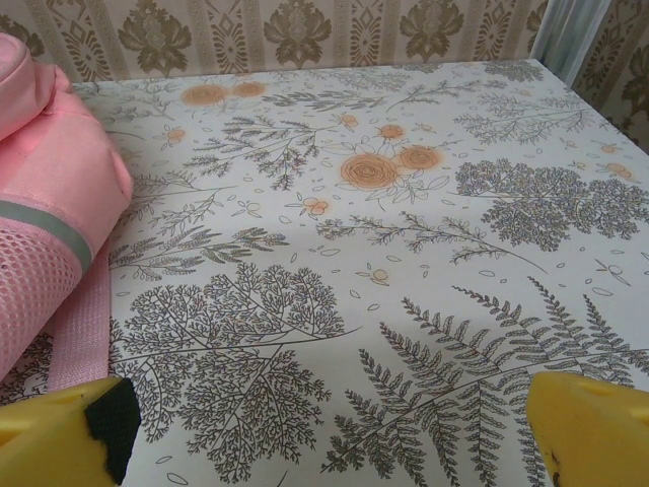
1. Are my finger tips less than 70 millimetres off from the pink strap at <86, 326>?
no
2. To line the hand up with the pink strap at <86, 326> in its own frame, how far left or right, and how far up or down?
120 millimetres to the left, 48 millimetres down
